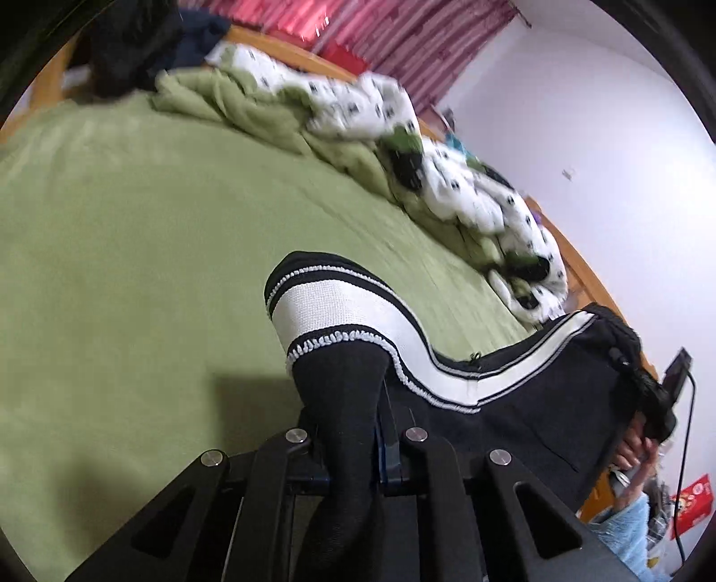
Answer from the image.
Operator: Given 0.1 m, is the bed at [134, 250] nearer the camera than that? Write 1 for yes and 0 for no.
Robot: 0
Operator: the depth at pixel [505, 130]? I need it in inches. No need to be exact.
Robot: 62 in or so.
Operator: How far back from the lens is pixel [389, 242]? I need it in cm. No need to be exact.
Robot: It's 56 cm away.
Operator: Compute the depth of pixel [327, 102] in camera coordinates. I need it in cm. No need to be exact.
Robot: It's about 52 cm away.
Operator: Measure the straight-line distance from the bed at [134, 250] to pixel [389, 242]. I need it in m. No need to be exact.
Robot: 0.47 m or so.
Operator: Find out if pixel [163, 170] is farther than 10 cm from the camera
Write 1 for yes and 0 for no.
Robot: 1
